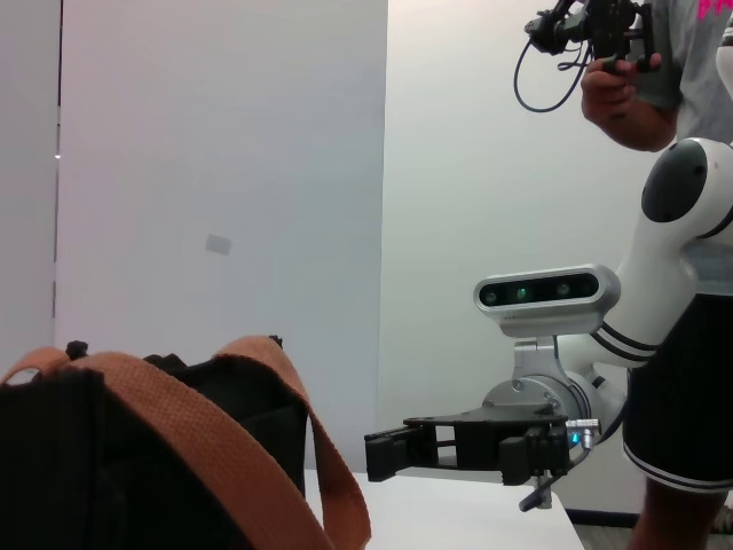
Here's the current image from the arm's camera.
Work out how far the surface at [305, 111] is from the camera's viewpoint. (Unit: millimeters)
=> The camera is 815mm from the surface at [305, 111].
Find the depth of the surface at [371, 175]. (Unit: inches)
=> Maybe 32.1in.
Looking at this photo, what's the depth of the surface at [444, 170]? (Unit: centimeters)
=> 185.5cm.
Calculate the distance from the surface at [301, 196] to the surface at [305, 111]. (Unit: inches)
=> Best guess: 3.9in.
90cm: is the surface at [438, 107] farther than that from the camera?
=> yes
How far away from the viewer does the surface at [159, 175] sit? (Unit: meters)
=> Maybe 0.815m.
